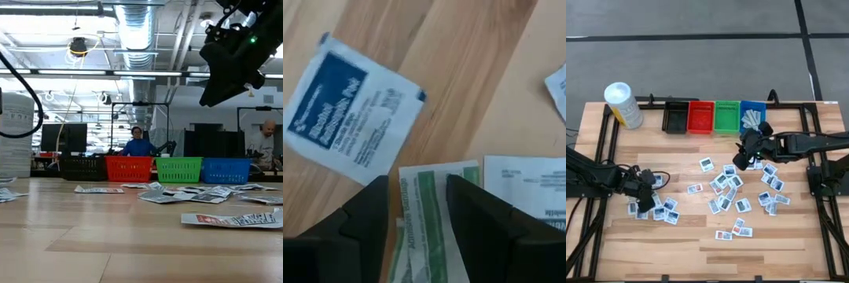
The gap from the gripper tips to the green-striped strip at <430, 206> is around 0.9 centimetres.
